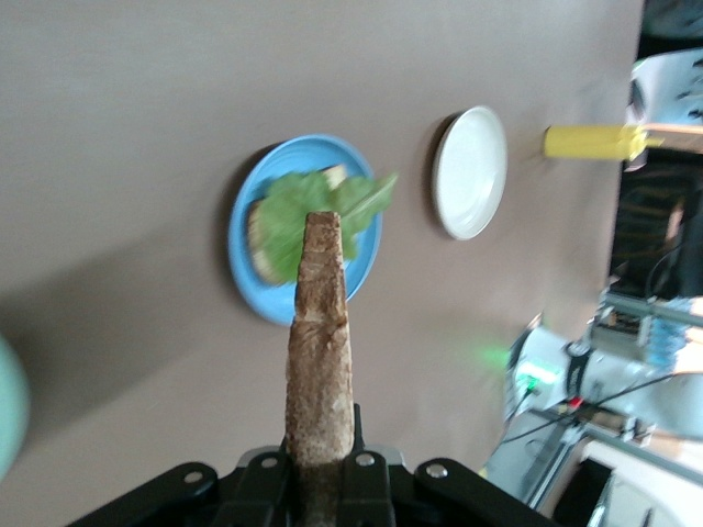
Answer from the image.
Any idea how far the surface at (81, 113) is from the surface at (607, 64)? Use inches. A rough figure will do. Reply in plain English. Somewhere around 48in.
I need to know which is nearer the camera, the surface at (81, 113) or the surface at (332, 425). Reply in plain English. The surface at (332, 425) is in front.
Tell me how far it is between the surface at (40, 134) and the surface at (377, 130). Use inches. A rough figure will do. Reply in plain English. Approximately 14in.
